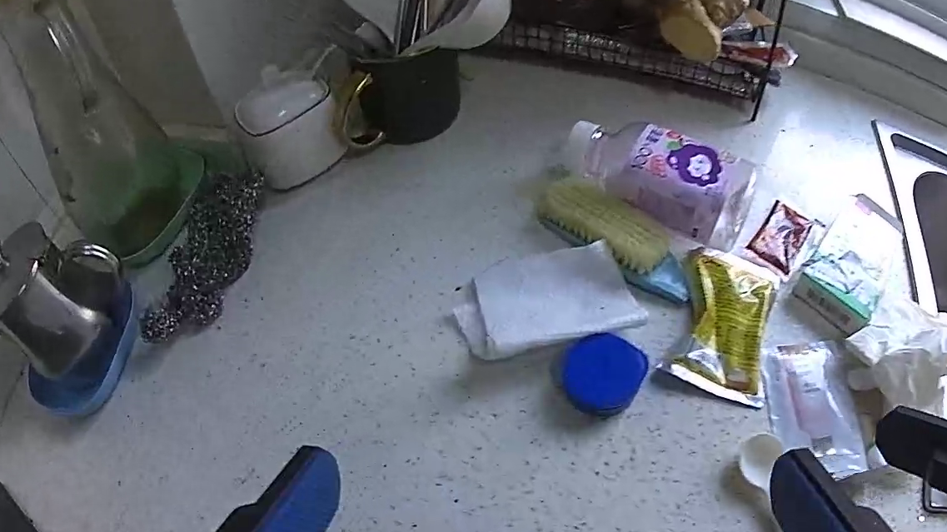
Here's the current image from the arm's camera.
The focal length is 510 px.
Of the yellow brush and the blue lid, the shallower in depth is the blue lid.
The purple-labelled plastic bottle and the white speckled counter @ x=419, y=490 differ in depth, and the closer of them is the white speckled counter.
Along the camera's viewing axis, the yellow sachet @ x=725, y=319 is 29 cm out.
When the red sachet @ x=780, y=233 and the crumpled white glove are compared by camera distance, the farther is the red sachet.
